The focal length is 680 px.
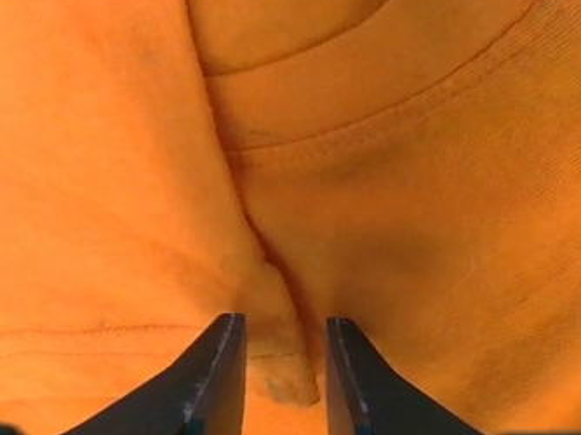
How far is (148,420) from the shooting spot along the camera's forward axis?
0.086m

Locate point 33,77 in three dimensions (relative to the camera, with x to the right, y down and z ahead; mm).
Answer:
(-57, -31, 153)

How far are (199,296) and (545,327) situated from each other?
0.074 m

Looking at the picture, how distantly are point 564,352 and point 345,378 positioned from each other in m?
0.050

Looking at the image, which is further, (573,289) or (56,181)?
(56,181)

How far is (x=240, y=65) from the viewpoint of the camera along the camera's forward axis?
0.136 meters

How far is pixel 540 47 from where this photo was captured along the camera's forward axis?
10.8cm

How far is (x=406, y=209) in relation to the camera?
0.435 feet

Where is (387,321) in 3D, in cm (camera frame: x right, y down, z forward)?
(2.1, 2.2, 14.4)

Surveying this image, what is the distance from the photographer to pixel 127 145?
0.148 meters

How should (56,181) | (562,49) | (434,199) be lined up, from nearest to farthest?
(562,49), (434,199), (56,181)

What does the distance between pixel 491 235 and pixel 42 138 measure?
0.333 ft

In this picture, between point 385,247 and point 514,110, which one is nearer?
point 514,110

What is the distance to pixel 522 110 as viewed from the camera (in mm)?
116

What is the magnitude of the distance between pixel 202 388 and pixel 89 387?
9.9cm

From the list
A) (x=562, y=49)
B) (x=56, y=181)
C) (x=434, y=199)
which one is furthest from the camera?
(x=56, y=181)

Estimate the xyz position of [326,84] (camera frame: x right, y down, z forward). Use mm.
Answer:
(7, -25, 130)

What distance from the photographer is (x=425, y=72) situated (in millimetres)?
120

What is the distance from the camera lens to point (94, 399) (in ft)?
0.616

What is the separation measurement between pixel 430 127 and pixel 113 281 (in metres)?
0.084

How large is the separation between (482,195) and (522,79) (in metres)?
0.023

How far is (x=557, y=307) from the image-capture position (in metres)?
0.127
